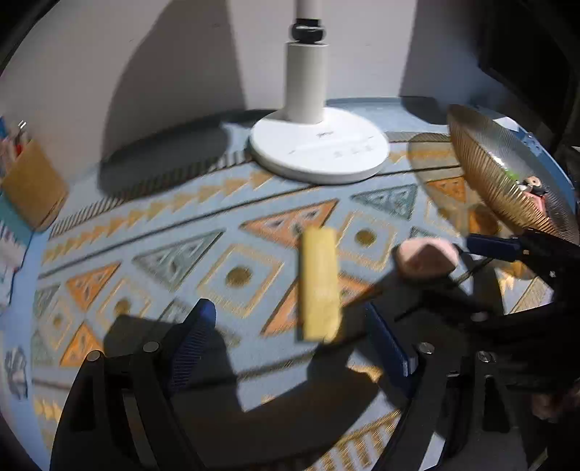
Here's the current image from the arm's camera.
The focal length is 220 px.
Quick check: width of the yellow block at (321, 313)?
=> around 2.4 cm
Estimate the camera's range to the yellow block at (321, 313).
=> around 12.2 cm
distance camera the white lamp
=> around 21.2 cm
